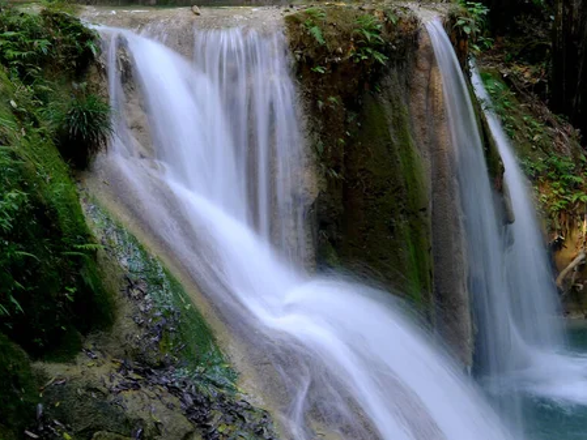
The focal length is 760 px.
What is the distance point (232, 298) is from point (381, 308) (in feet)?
6.89

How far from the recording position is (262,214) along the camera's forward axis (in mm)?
7884

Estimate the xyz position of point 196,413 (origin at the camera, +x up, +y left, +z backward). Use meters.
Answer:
(-1.20, 0.60, -4.74)

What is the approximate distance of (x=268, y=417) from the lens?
5.01m

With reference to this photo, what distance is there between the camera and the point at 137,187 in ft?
20.7

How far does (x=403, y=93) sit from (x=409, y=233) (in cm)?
178

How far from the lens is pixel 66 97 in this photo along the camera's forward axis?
653 centimetres

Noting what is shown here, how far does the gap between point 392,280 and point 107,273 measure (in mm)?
4144

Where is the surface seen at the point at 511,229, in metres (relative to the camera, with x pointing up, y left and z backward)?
(-0.14, -3.38, -12.03)

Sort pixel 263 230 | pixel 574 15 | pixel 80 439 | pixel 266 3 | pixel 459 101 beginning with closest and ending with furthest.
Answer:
pixel 80 439 → pixel 263 230 → pixel 459 101 → pixel 266 3 → pixel 574 15

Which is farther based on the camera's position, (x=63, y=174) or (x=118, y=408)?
(x=63, y=174)

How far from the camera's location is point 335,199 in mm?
8530

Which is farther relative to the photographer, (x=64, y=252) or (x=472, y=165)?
(x=472, y=165)

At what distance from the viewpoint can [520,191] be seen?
13.2 metres

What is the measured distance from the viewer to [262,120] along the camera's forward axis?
8220mm

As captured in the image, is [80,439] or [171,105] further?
[171,105]

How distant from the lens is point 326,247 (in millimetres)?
8306

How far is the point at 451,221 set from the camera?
9496 mm

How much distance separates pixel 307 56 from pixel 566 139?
906 centimetres

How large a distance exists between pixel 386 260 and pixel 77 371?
15.7 feet

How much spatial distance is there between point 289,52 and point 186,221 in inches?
115

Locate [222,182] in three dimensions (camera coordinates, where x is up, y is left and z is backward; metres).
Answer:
(0.39, 0.73, -7.83)

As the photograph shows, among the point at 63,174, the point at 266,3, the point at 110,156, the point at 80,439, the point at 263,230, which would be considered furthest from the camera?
the point at 266,3
